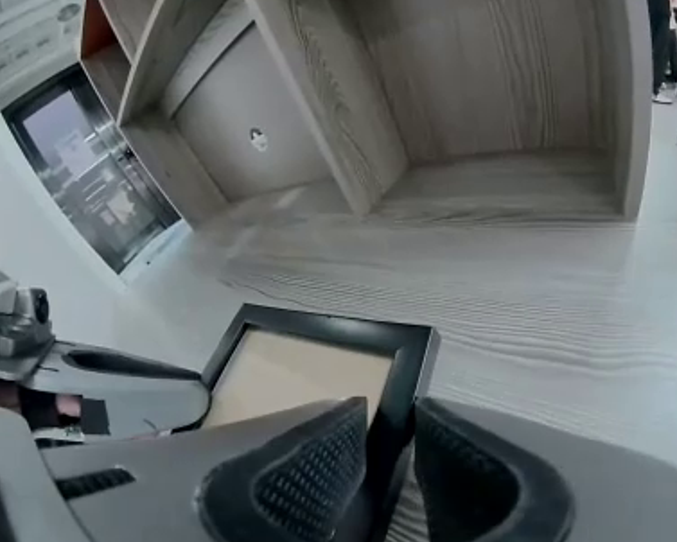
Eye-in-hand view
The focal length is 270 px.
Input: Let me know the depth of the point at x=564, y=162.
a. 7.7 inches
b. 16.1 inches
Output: a
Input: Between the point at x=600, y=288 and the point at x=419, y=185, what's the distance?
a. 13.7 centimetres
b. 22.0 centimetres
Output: b
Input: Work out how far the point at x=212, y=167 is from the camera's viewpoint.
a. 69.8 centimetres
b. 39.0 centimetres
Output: a
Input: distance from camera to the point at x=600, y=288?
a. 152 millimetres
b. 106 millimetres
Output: b
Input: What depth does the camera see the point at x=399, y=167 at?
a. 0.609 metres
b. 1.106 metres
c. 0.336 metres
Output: c
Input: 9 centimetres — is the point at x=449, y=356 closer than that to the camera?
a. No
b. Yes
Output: a
